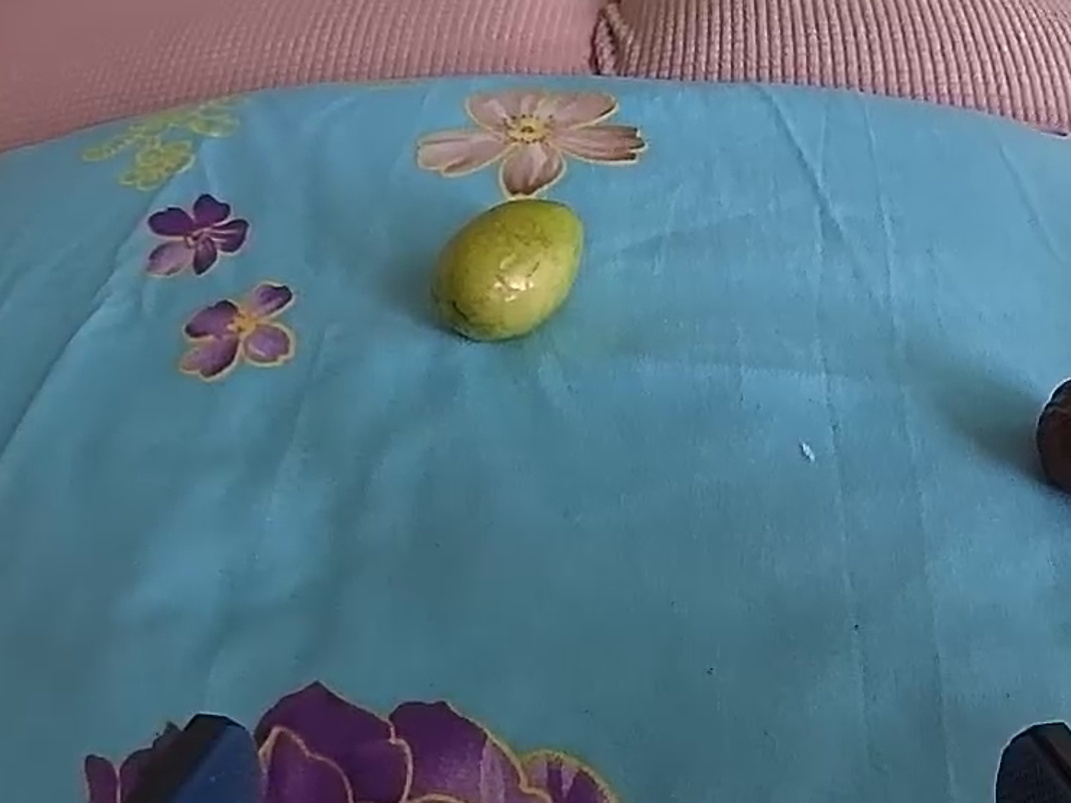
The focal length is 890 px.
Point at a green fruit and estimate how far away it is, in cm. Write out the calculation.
Location: (505, 269)
Opposite edges: (451, 327), (569, 208)
Span in the image = √((569 − 451)² + (327 − 208)²) = 168 px
Real span ≈ 5.2 cm
Depth = focal length × real span / span in the image = 890 × 5.2 / 168 = 27.5 cm
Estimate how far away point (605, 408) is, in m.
0.250
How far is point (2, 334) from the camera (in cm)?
26.6
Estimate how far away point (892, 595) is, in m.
0.211
